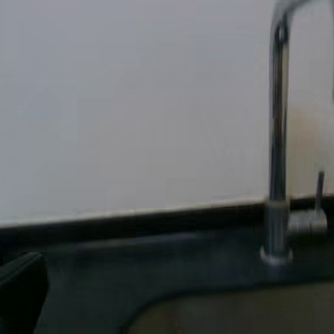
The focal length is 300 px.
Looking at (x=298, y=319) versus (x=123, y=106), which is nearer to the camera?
(x=298, y=319)

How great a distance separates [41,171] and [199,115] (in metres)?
0.28

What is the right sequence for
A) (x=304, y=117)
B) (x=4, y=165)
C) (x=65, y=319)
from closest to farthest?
1. (x=65, y=319)
2. (x=304, y=117)
3. (x=4, y=165)

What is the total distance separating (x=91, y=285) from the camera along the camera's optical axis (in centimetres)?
46.0

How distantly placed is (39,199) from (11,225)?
0.07 meters

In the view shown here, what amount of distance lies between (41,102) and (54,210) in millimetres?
189

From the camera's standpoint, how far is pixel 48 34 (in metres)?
0.47

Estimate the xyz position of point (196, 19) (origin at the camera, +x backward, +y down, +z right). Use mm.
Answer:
(-455, -221, 45)

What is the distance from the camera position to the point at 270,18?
0.45 m

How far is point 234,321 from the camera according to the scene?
0.37 metres

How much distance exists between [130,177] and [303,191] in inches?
12.32

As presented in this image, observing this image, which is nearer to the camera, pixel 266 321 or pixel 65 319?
pixel 266 321

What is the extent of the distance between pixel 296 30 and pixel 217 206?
313 millimetres

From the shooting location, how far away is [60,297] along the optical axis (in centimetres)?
44.7

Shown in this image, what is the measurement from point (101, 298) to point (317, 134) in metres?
0.43

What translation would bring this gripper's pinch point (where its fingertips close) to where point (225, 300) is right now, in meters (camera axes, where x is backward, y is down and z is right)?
(-0.311, 0.148, 0.072)

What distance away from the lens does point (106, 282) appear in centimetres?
46.1

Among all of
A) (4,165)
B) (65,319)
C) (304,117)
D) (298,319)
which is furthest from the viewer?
(4,165)

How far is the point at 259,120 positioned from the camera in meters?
0.49

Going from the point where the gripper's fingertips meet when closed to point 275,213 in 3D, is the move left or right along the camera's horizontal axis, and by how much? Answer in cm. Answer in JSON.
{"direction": "right", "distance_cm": 14.8}

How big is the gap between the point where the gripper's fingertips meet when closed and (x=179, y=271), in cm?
38.4

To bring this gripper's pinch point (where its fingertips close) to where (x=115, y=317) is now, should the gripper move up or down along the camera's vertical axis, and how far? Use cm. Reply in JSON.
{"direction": "down", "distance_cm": 15.8}

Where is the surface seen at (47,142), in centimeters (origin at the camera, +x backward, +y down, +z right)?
(-51.8, -4.0, -19.4)

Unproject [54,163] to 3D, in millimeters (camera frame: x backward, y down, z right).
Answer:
(-529, -5, -187)

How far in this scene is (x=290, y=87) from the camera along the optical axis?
47.9 centimetres

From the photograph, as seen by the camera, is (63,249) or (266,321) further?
(63,249)

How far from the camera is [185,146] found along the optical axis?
51.0 cm
